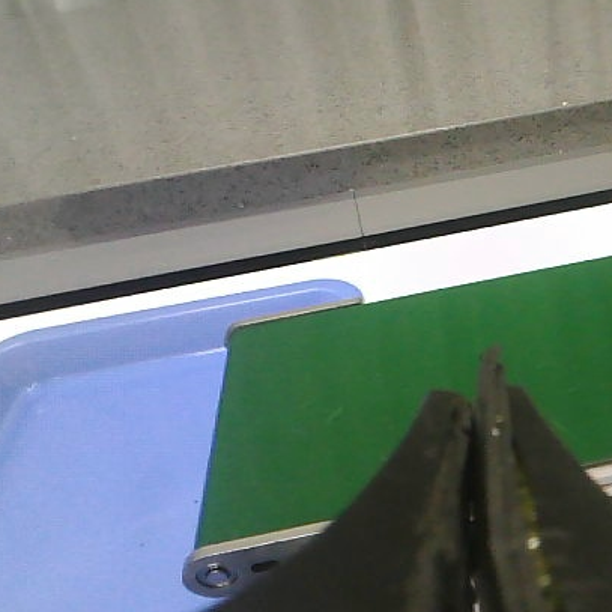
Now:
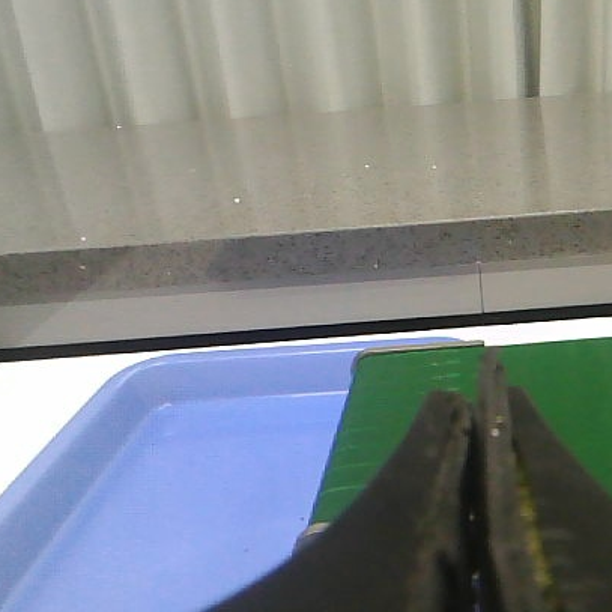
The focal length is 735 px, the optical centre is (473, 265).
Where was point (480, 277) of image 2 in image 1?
[355, 201]
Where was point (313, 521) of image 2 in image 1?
[196, 539]
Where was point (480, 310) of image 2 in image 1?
[359, 234]
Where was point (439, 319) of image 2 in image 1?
[315, 249]
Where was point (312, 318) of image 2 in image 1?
[180, 263]
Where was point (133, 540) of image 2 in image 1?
[20, 549]
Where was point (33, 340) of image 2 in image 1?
out of view
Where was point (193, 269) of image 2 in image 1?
[35, 230]
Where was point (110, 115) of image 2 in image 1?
out of view
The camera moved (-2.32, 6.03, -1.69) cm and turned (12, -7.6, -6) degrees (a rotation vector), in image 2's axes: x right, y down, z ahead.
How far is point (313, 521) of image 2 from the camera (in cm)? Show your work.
Same point in image 1: (196, 539)
Lens distortion: small
Without the rotation = (196, 539) rotated by (-12, 7.6, 6) degrees = (244, 686)
Disparity in y = 686 - 521 = 165 px
Pixels from centre = 686 - 265 = 421 px
Depth = (focal length * move down - pixels from centre * move ahead) / disparity = (735 * 6.03 - 421 * (-1.69)) / 165 = (4432.05 - (-711.49)) / 165 = 5143.54 / 165 = 31.2 cm
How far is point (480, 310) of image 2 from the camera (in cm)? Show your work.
Same point in image 1: (359, 234)
Lens distortion: small
Without the rotation = (359, 234) rotated by (-12, 7.6, 6) degrees = (453, 382)
Disparity in y = 382 - 310 = 72 px
Pixels from centre = 382 - 265 = 117 px
Depth = (focal length * move down - pixels from centre * move ahead) / disparity = (735 * 6.03 - 117 * (-1.69)) / 72 = (4432.05 - (-197.73)) / 72 = 4629.78 / 72 = 64.3 cm
